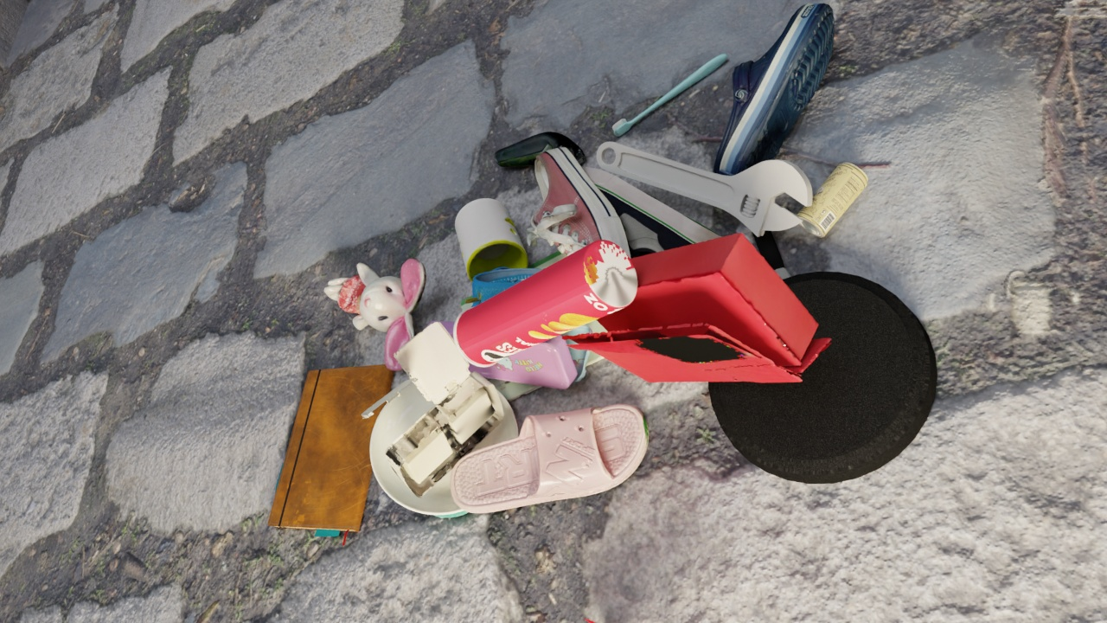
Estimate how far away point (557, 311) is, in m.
0.774
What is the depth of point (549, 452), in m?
0.858
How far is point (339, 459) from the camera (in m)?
1.115
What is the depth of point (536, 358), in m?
1.023
